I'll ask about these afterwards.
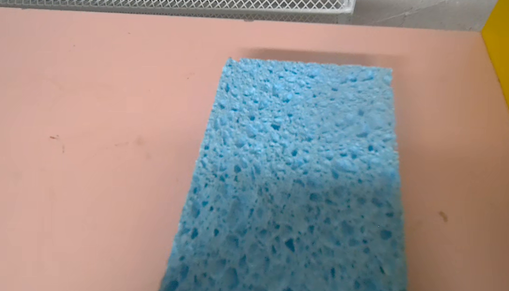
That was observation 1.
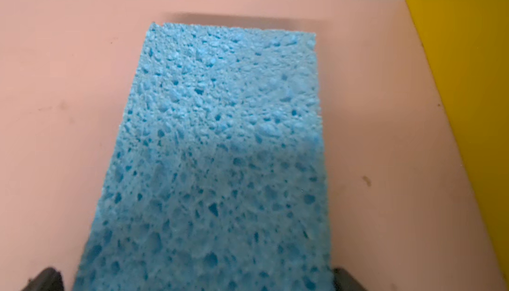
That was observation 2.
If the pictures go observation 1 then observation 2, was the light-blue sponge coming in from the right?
yes

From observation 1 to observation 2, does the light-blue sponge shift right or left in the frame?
left

